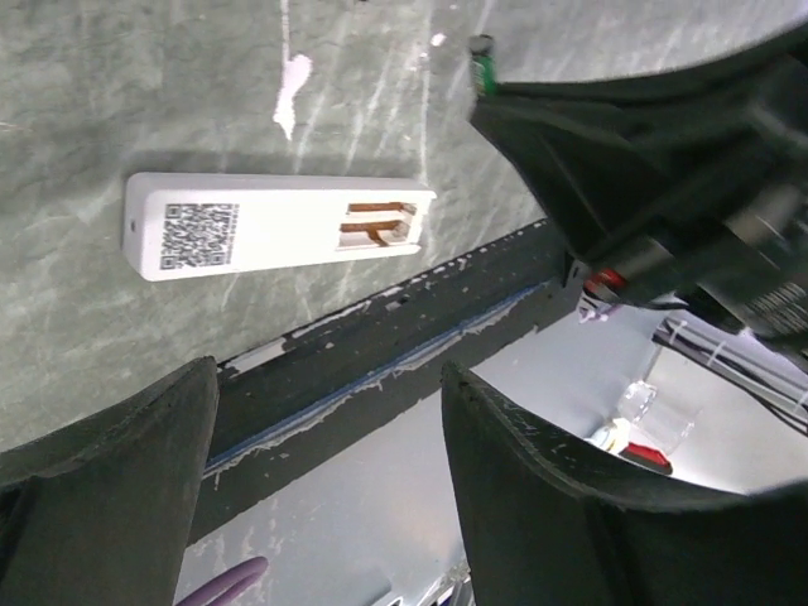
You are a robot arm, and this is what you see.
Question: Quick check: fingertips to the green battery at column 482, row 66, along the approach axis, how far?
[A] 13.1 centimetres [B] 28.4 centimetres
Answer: A

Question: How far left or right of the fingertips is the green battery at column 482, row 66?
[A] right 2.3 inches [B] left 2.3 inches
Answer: A

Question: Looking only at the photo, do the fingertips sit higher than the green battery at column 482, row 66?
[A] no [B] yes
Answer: A

